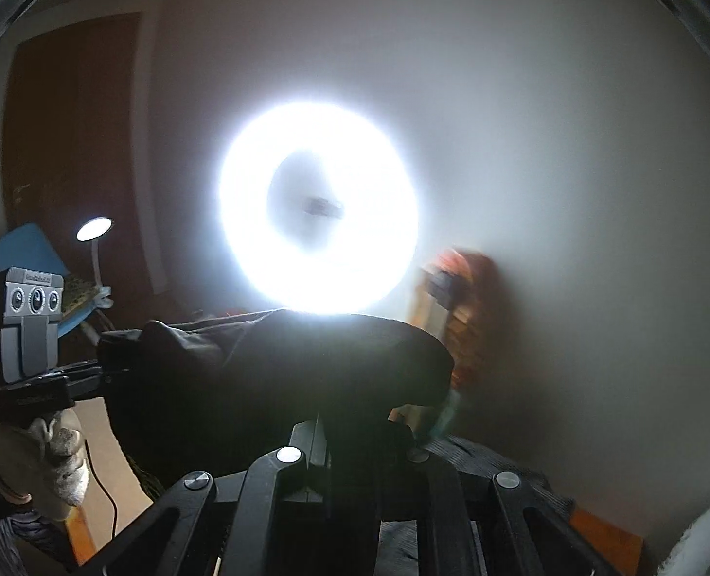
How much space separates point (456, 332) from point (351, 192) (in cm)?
25.8

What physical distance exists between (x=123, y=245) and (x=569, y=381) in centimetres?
203.3

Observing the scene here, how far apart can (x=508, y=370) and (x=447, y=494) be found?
36.4 cm

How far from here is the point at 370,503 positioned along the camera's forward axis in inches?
2.84

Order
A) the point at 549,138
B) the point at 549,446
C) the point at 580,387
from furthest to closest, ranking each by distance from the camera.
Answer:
the point at 549,446
the point at 580,387
the point at 549,138

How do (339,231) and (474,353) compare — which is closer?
(474,353)

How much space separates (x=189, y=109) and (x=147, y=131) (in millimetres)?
831

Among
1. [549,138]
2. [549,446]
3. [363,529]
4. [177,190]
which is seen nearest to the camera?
[363,529]

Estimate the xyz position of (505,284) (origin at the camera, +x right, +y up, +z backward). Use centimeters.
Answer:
(18.9, 0.8, -34.2)

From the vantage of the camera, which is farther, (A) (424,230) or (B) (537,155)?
(A) (424,230)

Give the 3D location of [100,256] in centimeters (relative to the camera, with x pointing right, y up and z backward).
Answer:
(-147.7, 23.6, -128.3)

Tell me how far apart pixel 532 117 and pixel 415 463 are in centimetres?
35.4

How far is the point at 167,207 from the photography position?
127.1cm

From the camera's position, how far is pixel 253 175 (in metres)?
0.397

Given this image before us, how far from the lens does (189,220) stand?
1.103m

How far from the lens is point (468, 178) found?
1.104 feet

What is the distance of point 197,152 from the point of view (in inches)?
34.22

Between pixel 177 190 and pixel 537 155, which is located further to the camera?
pixel 177 190

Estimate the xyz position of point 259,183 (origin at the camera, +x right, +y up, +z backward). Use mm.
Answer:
(-140, 158, -412)

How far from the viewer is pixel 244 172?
392mm

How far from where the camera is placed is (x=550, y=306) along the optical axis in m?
0.307

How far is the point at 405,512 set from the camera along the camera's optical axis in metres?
0.066

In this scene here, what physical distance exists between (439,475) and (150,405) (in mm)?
174
